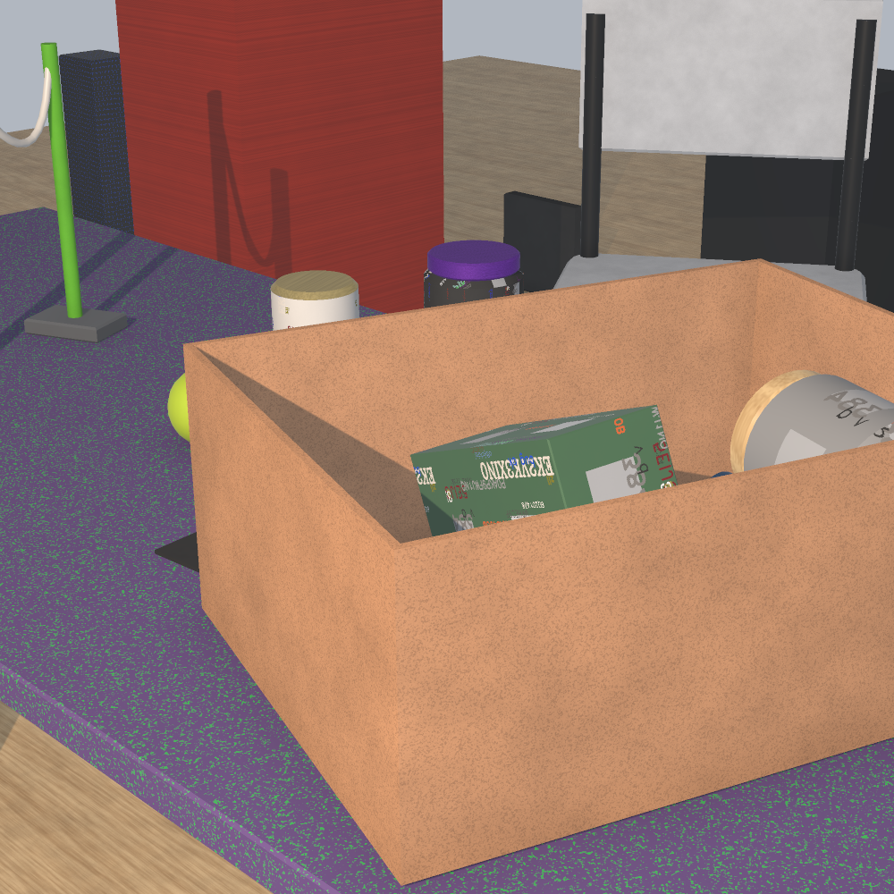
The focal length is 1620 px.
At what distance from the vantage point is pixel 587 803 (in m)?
0.771

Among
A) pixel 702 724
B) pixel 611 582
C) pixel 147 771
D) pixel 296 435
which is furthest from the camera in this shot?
pixel 296 435

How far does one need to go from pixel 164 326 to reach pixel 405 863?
870 mm

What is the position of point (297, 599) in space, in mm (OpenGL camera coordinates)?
(-75, -76, -808)

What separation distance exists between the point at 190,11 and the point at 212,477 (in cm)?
138.7

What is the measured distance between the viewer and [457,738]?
0.723 m

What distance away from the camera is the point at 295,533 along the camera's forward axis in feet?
2.600

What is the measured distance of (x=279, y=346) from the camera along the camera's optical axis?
946 mm

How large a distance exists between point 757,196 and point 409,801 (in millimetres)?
2824

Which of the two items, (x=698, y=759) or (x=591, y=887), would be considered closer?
(x=591, y=887)

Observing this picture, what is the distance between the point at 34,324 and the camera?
58.50 inches

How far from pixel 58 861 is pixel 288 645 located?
3.679 ft

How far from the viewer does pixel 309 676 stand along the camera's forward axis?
2.661ft

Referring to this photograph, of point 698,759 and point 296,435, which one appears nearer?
point 698,759

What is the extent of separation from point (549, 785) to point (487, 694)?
0.066 m

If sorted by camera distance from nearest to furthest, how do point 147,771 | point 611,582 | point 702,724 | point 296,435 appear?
point 611,582 → point 702,724 → point 147,771 → point 296,435

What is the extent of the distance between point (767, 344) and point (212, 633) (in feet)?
1.363

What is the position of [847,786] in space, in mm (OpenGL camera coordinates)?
(202, -171, -814)

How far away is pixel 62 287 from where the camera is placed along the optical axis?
1634 millimetres

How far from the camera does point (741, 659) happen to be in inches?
30.80

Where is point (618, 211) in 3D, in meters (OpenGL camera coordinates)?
(0.487, 0.670, -4.600)

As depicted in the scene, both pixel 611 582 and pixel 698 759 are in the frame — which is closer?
pixel 611 582

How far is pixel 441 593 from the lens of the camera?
2.268 ft
